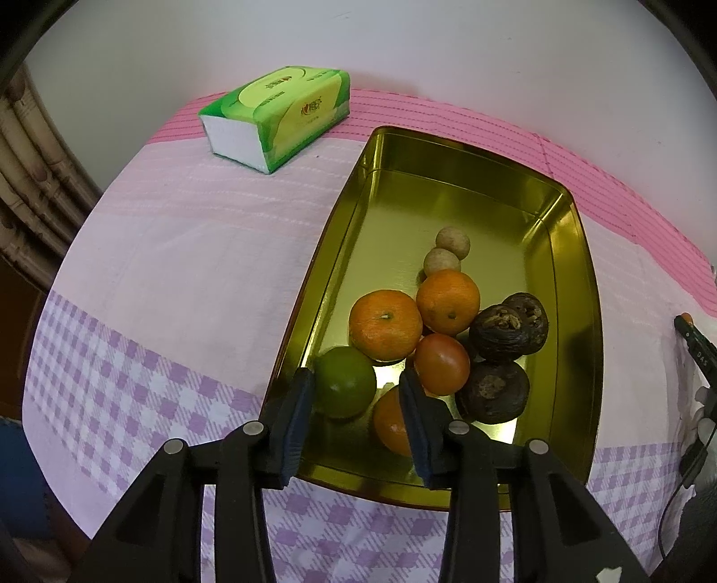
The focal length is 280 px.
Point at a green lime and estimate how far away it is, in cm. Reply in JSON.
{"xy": [346, 381], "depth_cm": 12.8}
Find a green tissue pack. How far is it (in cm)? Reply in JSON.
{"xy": [278, 117], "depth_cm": 18.8}
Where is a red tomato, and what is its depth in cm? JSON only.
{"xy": [440, 363], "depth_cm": 13.5}
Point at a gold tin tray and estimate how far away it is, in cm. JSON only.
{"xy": [578, 287], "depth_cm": 15.3}
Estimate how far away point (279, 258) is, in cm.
19.2
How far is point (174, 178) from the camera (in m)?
0.235
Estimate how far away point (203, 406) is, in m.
0.150
